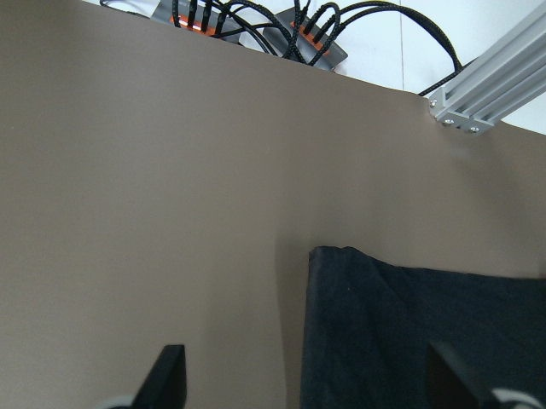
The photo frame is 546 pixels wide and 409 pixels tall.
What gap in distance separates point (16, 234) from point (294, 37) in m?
0.298

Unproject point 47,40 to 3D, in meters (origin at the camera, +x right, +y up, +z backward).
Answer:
(-0.182, 0.134, -0.319)

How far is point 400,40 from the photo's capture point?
553mm

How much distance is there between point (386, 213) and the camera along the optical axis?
36.4cm

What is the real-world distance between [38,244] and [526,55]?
39.9 centimetres

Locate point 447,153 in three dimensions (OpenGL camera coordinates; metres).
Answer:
(0.181, 0.055, -0.414)

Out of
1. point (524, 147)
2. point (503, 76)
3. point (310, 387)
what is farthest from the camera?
point (524, 147)

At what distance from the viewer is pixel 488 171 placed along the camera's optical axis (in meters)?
0.425

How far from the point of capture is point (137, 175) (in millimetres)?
304

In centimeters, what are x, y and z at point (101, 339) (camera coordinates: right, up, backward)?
(-11.1, -8.7, -25.8)

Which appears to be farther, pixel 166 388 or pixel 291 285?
pixel 291 285

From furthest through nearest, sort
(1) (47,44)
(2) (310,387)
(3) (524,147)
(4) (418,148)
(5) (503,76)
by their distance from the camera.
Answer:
(3) (524,147)
(4) (418,148)
(5) (503,76)
(1) (47,44)
(2) (310,387)

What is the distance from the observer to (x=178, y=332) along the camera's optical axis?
0.895ft

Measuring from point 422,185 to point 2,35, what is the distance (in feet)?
1.265

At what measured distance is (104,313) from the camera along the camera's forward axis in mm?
264

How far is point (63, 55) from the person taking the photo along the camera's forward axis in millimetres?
319

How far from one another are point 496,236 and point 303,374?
24.6cm

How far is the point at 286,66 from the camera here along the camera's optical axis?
383 mm

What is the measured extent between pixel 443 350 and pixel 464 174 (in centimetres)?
32.3

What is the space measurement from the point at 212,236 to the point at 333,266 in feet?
0.332

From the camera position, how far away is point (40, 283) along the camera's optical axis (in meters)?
0.259

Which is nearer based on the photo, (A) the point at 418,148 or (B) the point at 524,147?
(A) the point at 418,148
